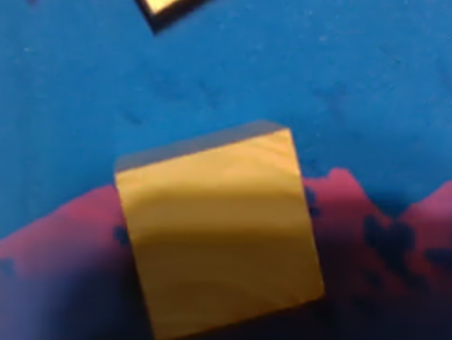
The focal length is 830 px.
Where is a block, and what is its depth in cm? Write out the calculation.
Pixel: (213, 191)
Endpoints: (134, 251), (306, 208)
Size in pixels = sqrt((306 - 134)^2 + (251 - 208)^2) = 177 px
True size: about 4.7 cm
Distance from the camera = focal length * true size / size in pixels = 830 * 4.7 / 177 = 22.0 cm
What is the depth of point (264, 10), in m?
0.258
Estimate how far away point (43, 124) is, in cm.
26.2
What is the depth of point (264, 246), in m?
0.225
